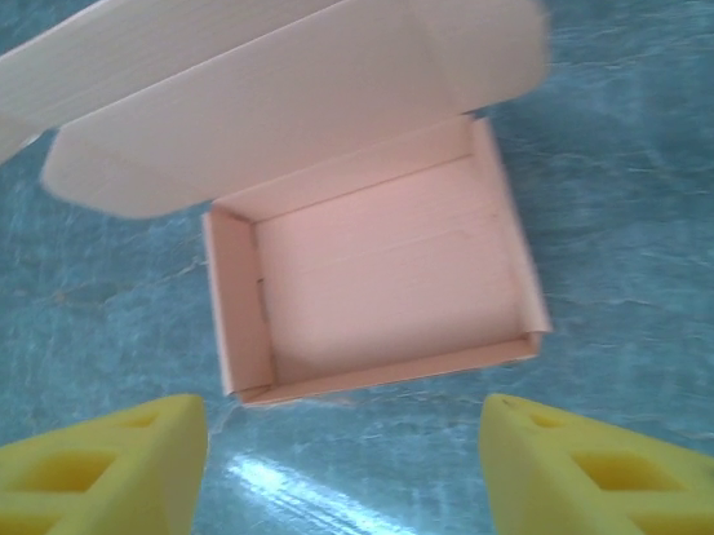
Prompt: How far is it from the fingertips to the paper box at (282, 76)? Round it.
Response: The gap is 5 in.

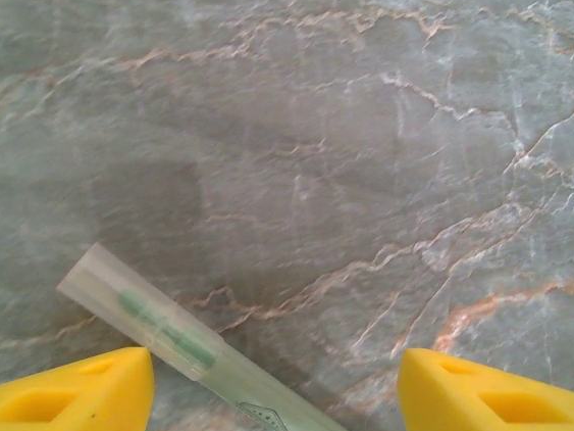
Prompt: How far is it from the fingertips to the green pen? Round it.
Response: The gap is 2 in.

